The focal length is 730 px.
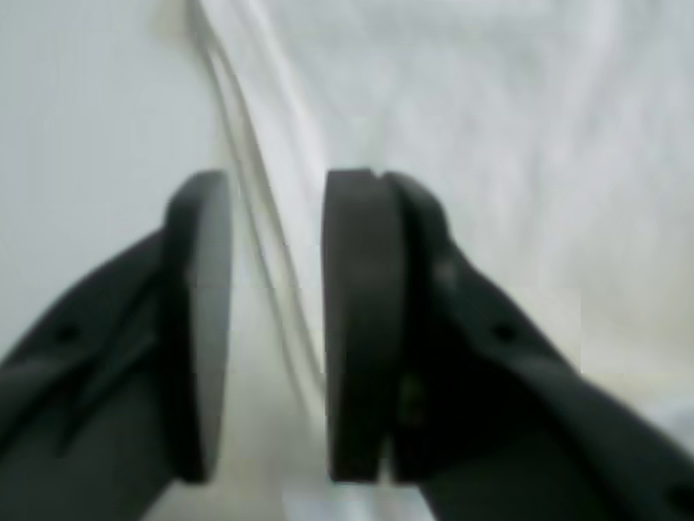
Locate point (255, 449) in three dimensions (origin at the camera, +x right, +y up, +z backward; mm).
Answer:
(-31, -63, -241)

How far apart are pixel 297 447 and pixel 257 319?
0.044m

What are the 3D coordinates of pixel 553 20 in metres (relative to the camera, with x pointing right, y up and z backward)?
(0.060, 0.070, -0.217)

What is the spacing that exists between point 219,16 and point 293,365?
12.7 cm

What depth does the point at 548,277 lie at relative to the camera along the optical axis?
0.211 metres

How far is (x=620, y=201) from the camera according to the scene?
0.679 ft

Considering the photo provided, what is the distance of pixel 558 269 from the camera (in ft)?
0.690

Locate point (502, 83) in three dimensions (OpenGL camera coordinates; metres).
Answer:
(0.046, 0.053, -0.220)

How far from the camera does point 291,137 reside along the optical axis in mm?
244

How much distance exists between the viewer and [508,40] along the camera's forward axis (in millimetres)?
221

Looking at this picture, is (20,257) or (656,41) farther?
(20,257)

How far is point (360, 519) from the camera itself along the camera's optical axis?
226 mm

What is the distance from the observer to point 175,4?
266 millimetres

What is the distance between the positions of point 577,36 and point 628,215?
54 millimetres

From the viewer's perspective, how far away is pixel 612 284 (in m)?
0.205

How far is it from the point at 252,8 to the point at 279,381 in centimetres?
13.0

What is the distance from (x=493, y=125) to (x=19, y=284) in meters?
0.194

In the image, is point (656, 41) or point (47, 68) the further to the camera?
point (47, 68)

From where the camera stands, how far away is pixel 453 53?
0.226 m

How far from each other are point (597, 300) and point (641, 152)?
43 millimetres
